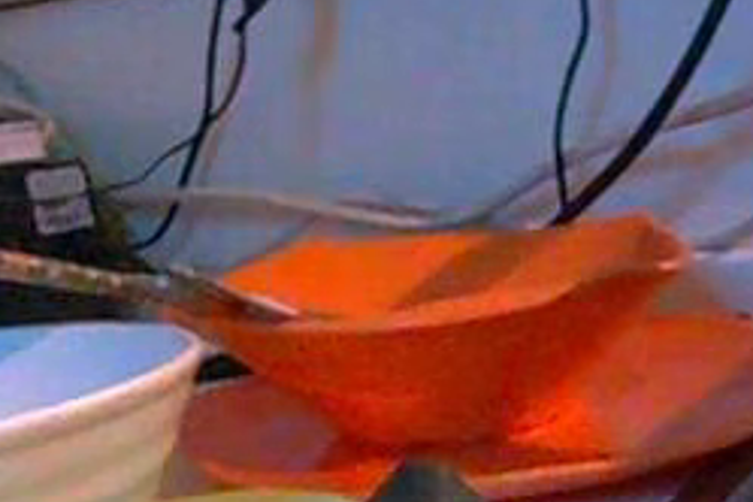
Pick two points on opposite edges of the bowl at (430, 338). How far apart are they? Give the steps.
True span ≈ 13.3 cm
Opposite edges: (233, 354), (625, 324)
Span in pixels = √((625 − 233)² + (354 − 324)²) = 393 px
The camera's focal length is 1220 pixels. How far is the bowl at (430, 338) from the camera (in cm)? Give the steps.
Depth = focal length × true span ÷ span in pixels = 1220 × 13.3 ÷ 393 = 41.3 cm
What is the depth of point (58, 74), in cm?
73.2
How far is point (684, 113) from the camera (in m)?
0.540
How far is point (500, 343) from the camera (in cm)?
39.7
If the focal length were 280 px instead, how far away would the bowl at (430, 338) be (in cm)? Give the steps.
Depth = focal length × true span ÷ span in pixels = 280 × 13.3 ÷ 393 = 9.5 cm
